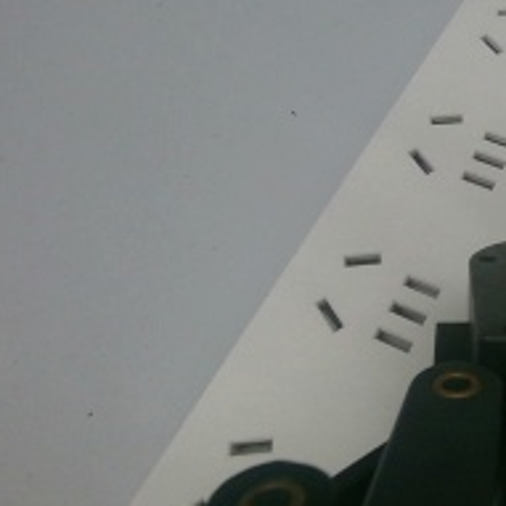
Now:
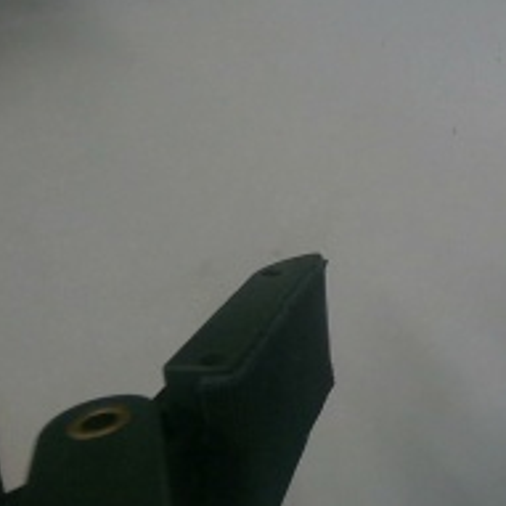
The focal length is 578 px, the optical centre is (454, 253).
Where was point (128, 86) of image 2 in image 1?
out of view
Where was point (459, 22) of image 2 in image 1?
[55, 289]
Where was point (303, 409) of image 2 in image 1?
on the gripper
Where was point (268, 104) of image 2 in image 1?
out of view
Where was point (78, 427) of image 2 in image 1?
on the gripper
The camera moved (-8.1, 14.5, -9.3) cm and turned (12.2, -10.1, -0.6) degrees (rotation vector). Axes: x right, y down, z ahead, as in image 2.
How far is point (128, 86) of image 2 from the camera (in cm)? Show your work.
Match in image 1: out of view, so can't triangulate
Depth ≈ 25.8 cm
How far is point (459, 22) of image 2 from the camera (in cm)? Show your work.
Match in image 1: (55, 289)
Lens distortion: small
Without the rotation = (55, 289) rotated by (-12.2, 10.1, 0.6) degrees = (179, 403)
Disparity in y = 403 - 22 = 381 px
Pixels from centre = 403 - 253 = 150 px
Depth = (focal length * move down - pixels from centre * move ahead) / disparity = (578 * 14.5 - 150 * (-9.3)) / 381 = (8381 - (-1395)) / 381 = 9776 / 381 = 25.7 cm
